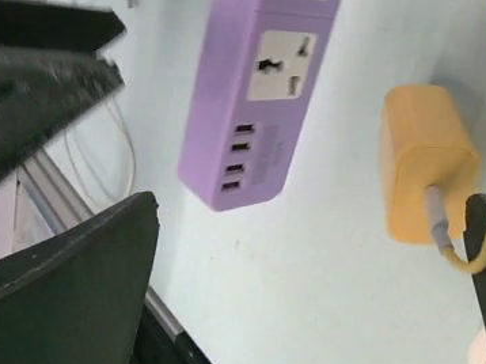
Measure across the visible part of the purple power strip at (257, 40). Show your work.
Actual size ≈ 5.4 cm
Endpoints: (208, 29), (321, 55)
Size in pixels = √((321 − 208)² + (55 − 29)²) = 116 px
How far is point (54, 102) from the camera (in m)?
0.18
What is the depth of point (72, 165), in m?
0.52
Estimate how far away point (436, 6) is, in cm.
21.4
